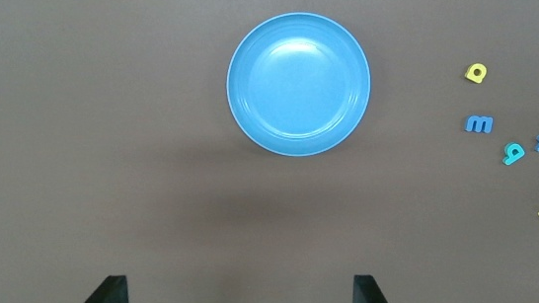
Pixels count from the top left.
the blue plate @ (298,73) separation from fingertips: 0.407 metres
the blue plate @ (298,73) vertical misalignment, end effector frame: up: 0.121 metres
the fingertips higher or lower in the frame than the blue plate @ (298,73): lower
